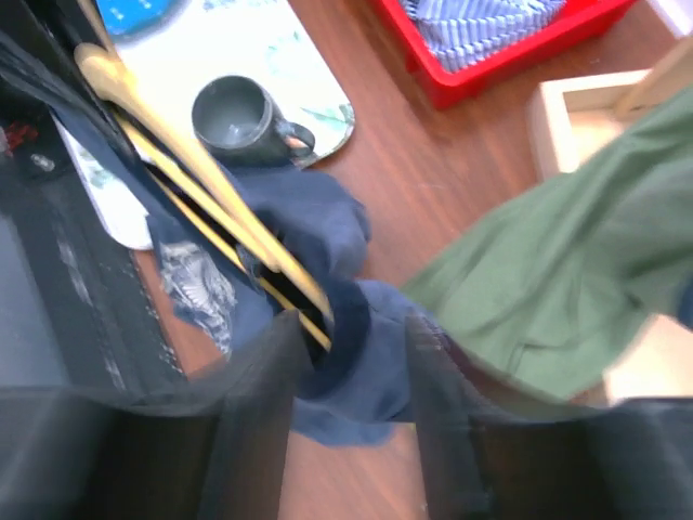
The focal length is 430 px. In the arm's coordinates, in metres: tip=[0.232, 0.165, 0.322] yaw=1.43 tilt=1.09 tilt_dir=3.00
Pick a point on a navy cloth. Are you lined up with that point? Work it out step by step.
Navy cloth: at (301, 195)
Where the gripper would land if it went straight down: (359, 345)
Offset right in the image ≈ -0.053 m
Offset up in the image ≈ 0.137 m
Image right, in the arm's axes = (cos(yaw), sin(yaw)) = (cos(1.43), sin(1.43)) = (0.140, 0.990)
Image up, in the arm's axes = (-sin(yaw), cos(yaw)) = (-0.990, 0.140)
Move = offset right × image right + offset up × image up = -0.053 × (0.140, 0.990) + 0.137 × (-0.990, 0.140) = (-0.143, -0.033) m
Goal = tip + move = (0.232, 0.165) + (-0.143, -0.033) = (0.089, 0.132) m
Distance to move = √((-0.143)² + (-0.033)²) = 0.147 m
Lined up (within 0.02 m)? 0.147 ≥ 0.02, so no
